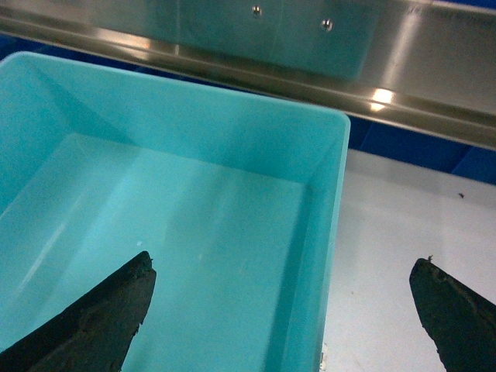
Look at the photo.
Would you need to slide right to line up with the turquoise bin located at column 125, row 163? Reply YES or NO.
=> NO.
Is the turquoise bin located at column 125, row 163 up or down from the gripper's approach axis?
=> Down.
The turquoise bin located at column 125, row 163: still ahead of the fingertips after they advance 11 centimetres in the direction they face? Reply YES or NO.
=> YES.
